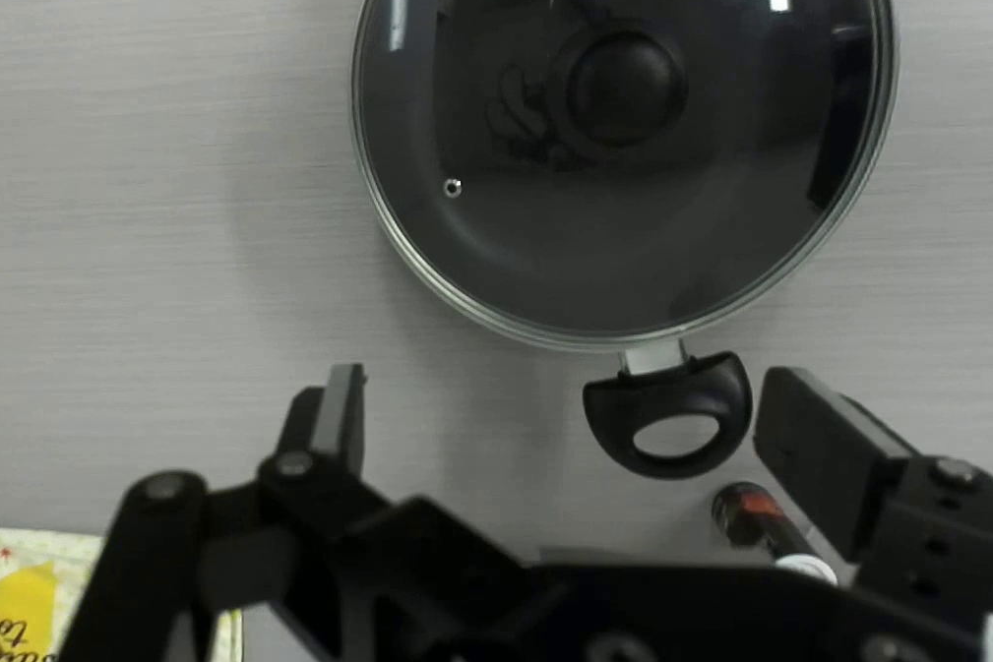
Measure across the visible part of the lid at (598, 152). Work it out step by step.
Physical span ≈ 24.7 cm
Endpoints: (357, 152), (876, 152)
Span in the image = 876 − 357 = 519 px
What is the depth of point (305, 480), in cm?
11.2
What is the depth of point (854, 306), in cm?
45.3
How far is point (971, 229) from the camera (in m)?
0.434
